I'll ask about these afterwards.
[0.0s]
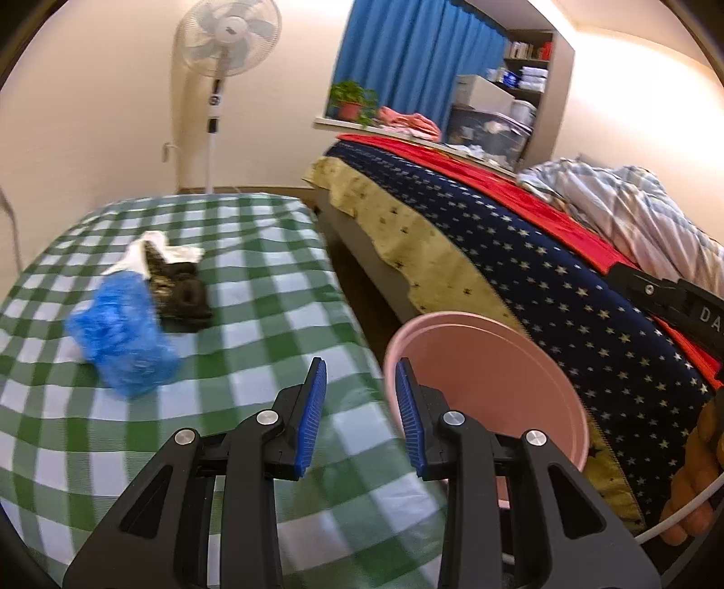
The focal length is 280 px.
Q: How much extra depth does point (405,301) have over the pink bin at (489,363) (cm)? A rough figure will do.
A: 24 centimetres.
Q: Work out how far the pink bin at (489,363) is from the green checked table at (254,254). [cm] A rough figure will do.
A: 34 centimetres.
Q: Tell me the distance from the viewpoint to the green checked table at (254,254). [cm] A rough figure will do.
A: 31 centimetres.
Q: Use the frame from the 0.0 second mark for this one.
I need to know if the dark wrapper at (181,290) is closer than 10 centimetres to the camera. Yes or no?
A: No.
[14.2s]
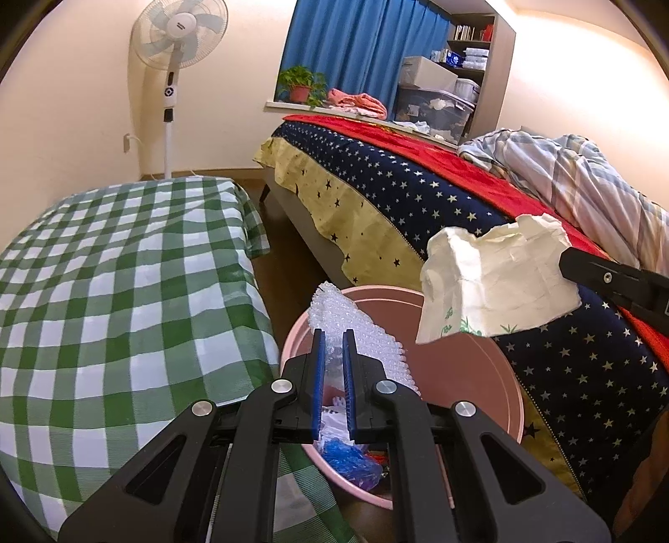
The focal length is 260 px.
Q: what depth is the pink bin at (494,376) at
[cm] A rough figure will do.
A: 24 centimetres.
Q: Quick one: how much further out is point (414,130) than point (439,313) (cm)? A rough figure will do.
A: 154 centimetres.
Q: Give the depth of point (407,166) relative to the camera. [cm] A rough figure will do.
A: 37 centimetres.
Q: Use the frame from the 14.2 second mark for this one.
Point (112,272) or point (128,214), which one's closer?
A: Point (112,272).
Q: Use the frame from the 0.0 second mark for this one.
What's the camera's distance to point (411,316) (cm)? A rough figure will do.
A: 56 centimetres.
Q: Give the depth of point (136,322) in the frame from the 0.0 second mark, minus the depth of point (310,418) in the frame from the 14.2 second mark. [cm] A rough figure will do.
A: 8 centimetres.
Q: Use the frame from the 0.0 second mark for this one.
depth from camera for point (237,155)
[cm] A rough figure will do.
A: 123 centimetres.
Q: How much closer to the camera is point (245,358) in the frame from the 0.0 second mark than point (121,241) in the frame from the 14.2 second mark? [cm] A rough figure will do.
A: 5 centimetres.
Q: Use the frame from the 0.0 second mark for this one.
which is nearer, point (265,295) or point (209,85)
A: Point (265,295).
